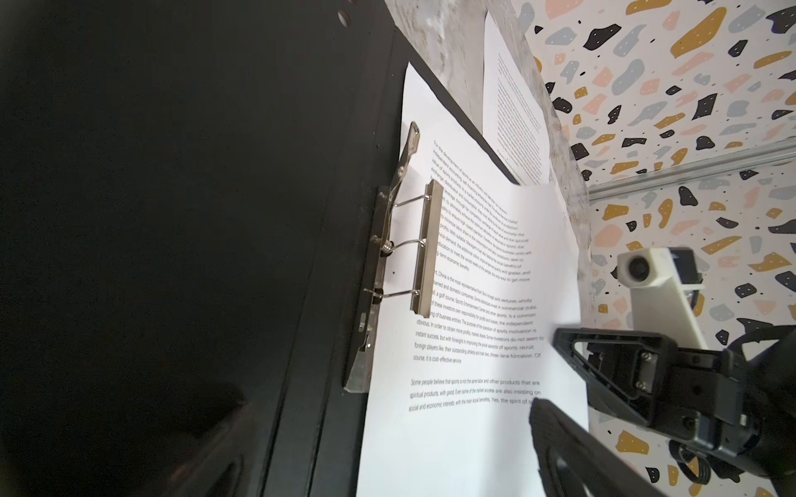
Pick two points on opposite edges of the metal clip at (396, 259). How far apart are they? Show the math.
Actual size ≈ 3.5 cm
Edge pixels: (365, 254), (434, 266)
Size in the image = √((434 − 365)² + (266 − 254)²) = 70 px
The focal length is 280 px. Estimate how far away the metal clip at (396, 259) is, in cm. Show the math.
Distance from the camera = focal length × actual size / size in the image = 280 × 3.5 / 70 = 14.0 cm
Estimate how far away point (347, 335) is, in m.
0.13
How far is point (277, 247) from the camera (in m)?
0.10
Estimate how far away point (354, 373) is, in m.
0.12
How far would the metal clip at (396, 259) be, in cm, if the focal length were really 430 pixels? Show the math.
Distance from the camera = focal length × actual size / size in the image = 430 × 3.5 / 70 = 21.5 cm
